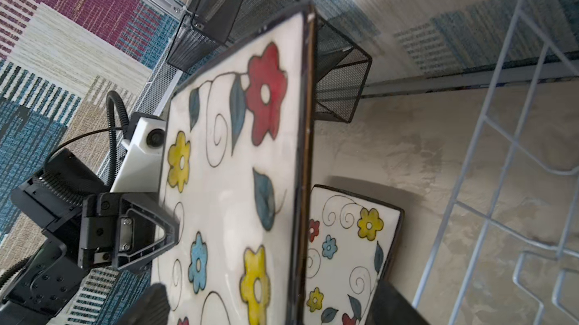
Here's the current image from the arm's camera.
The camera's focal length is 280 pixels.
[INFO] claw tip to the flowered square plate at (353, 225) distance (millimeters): 383
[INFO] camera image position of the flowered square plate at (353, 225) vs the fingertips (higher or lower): higher
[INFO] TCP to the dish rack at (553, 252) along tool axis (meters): 0.143
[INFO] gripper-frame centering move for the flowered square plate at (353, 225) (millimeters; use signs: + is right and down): [130, 222]
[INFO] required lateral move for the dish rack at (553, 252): right
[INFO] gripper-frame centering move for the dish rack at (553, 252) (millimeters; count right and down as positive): [282, 128]
